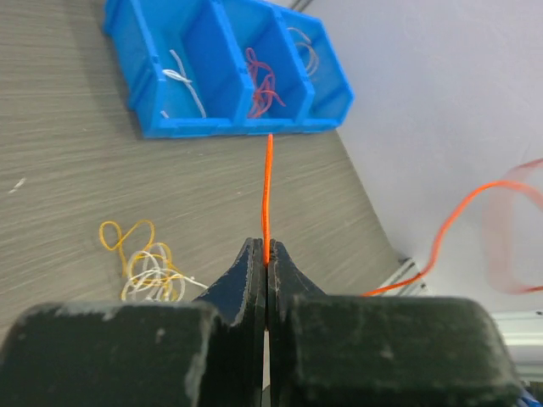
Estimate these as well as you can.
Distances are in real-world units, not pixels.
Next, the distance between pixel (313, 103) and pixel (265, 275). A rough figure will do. About 0.74m
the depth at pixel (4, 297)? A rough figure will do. About 0.34m
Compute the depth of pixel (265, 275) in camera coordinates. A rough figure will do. About 0.10m
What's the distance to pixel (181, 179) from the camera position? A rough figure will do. About 0.52m
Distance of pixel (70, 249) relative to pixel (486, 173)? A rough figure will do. About 0.75m
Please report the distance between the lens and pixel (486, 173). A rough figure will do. About 0.68m
